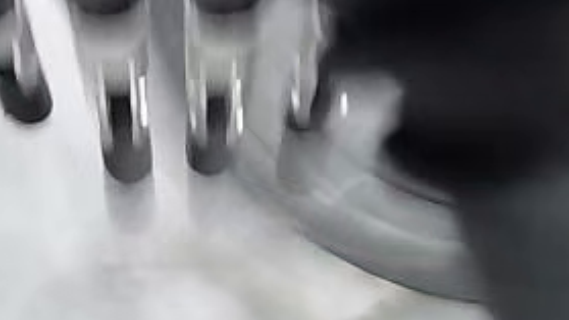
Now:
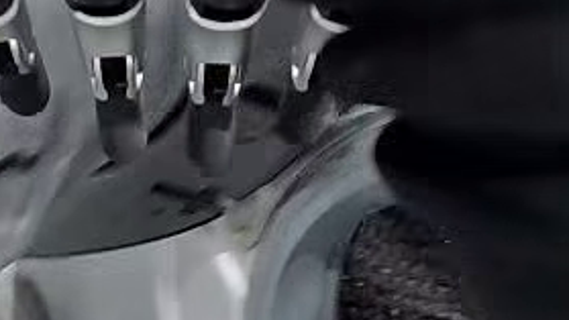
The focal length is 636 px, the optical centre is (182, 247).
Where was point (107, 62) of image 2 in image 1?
on the gripper
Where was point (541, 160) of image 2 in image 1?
on the gripper
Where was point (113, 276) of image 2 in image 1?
out of view
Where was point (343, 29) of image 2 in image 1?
on the gripper
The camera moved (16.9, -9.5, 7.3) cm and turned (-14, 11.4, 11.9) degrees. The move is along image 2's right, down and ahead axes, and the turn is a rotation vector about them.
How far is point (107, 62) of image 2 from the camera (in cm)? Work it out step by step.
Match in image 1: it moves with the camera, so can't triangulate
Depth: about 15.0 cm
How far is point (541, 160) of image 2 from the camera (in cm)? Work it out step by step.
Match in image 1: it moves with the camera, so can't triangulate
Depth: about 6.1 cm
